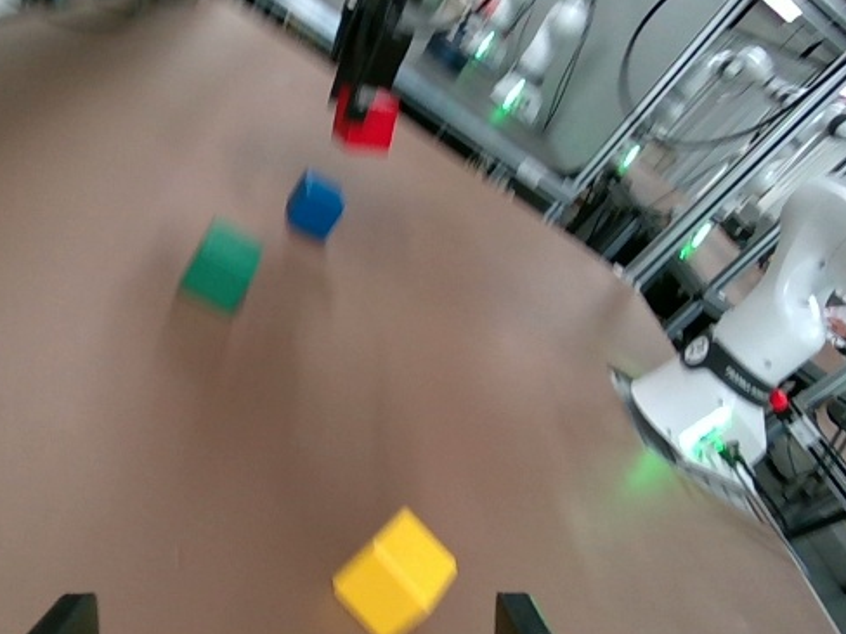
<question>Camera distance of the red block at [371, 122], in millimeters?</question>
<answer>It's about 631 mm away.</answer>
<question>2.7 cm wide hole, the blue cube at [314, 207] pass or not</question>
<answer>No.</answer>
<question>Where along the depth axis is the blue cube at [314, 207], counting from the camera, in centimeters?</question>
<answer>Its depth is about 74.9 cm.</answer>
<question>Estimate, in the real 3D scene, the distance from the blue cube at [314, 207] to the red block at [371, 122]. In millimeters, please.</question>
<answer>Best guess: 142 mm.</answer>
